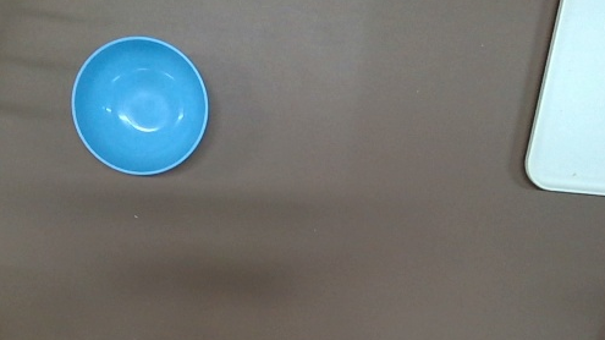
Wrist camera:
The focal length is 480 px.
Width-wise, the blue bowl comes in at 5.3 inches.
